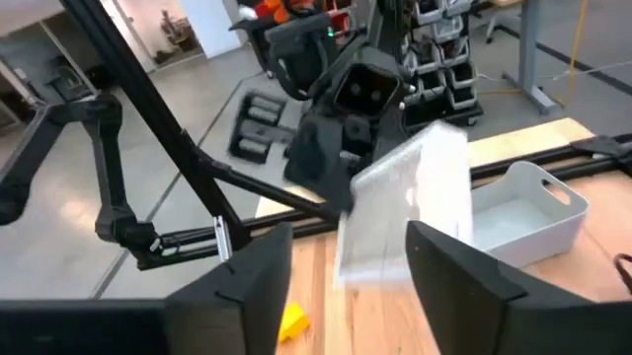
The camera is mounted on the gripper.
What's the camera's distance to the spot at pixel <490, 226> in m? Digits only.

0.54

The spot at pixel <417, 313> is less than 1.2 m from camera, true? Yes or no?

Yes.

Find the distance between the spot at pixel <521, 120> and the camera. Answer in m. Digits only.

2.04

